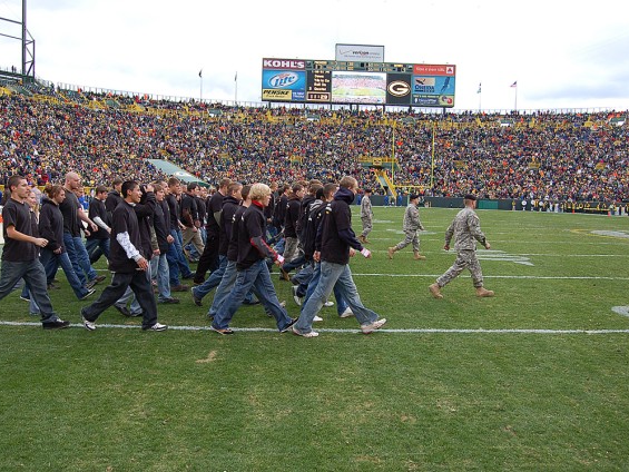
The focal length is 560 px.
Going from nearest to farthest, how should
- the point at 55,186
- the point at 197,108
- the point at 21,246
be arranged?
the point at 21,246 < the point at 55,186 < the point at 197,108

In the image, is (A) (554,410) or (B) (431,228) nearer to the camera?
(A) (554,410)

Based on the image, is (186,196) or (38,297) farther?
(186,196)

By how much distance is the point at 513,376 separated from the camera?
5393mm

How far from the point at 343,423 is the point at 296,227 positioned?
5.96m

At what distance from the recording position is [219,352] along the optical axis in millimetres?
6007

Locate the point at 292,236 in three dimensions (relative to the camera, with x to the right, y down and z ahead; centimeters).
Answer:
(-42, 1, 1046)

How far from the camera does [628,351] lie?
6286 millimetres

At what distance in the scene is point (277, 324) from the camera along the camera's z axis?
22.9 ft

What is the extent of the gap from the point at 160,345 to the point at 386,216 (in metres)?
26.6

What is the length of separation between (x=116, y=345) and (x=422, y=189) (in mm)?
49207

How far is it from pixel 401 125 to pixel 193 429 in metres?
62.1

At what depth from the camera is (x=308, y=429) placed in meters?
4.18

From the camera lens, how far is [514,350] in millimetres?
6275

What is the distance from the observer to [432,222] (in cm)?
2774

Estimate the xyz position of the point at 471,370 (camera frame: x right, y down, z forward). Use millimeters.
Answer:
(1554, 1329, 5550)

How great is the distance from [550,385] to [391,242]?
12.8m

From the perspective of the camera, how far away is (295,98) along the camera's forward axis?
196ft

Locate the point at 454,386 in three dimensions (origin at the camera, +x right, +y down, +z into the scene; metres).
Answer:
(1.27, 1.37, 5.09)

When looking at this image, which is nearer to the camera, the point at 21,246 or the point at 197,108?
the point at 21,246

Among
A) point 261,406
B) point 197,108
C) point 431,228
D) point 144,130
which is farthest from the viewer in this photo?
point 197,108

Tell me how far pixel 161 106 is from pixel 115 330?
2172 inches

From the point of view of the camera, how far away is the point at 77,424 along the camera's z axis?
417cm
